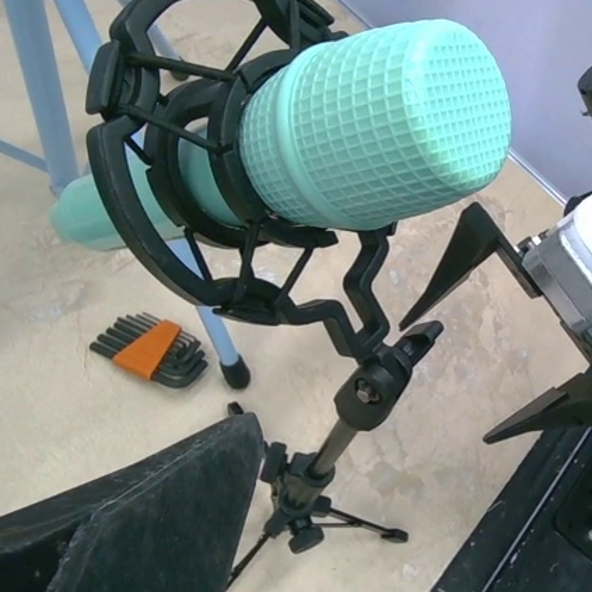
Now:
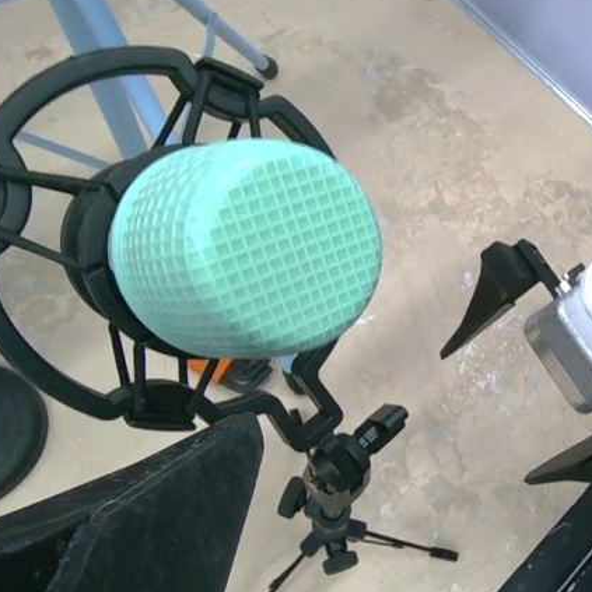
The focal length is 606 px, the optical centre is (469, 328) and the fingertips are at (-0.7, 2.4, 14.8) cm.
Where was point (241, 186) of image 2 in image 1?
[439, 46]
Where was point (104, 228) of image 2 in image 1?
[238, 113]
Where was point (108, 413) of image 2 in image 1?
[209, 299]
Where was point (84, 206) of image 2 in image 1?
[213, 96]
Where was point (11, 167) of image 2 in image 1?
[147, 53]
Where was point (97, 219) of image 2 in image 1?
[233, 104]
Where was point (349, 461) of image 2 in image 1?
[398, 367]
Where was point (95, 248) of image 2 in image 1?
[229, 130]
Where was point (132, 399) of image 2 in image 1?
[232, 288]
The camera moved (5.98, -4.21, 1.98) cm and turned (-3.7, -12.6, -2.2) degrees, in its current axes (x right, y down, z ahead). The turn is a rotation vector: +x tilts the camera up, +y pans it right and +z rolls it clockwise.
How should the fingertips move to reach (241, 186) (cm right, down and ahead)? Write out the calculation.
Match in image 1: (439, 46)
Lens distortion: small
Corrected for the turn = (439, 46) rotated by (3.7, 12.6, 2.2) degrees = (587, -7)
Parallax in x = 587 - 241 = 346 px
Pixels from centre = 587 - 469 = 118 px
Depth = (focal length * move right - pixels from centre * move ahead) / parallax = (606 * 5.98 - 118 * 1.98) / 346 = (3623.88 - 233.64) / 346 = 3390.24 / 346 = 9.8 cm
Right of the camera = (x - centre x) * depth / focal length = (241 - 469) * 9.8 / 606 = -3.7 cm
Down from the camera = (y - centre y) * depth / focal length = (186 - 328) * 9.8 / 606 = -2.3 cm
Offset = (right, down, depth) - fingertips = (-3.7, -2.3, 9.8) - (-0.7, 2.4, 14.8) = (-3.0, -4.7, -5.0) cm
Would closing now pinch that exact spot? no
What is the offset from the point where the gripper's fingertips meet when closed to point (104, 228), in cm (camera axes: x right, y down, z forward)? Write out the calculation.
Match in image 1: (238, 113)
Lens distortion: small
Corrected for the turn = (238, 113) rotated by (3.7, 12.6, 2.2) degrees = (386, 75)
Parallax in x = 386 - 104 = 282 px
Pixels from centre = 386 - 469 = -83 px
Depth = (focal length * move right - pixels from centre * move ahead) / parallax = (606 * 5.98 - (-83) * 1.98) / 282 = (3623.88 - (-164.34)) / 282 = 3788.22 / 282 = 13.4 cm
Right of the camera = (x - centre x) * depth / focal length = (104 - 469) * 13.4 / 606 = -8.1 cm
Down from the camera = (y - centre y) * depth / focal length = (228 - 328) * 13.4 / 606 = -2.2 cm
Offset = (right, down, depth) - fingertips = (-8.1, -2.2, 13.4) - (-0.7, 2.4, 14.8) = (-7.4, -4.6, -1.4) cm
Would closing now pinch that exact spot? no
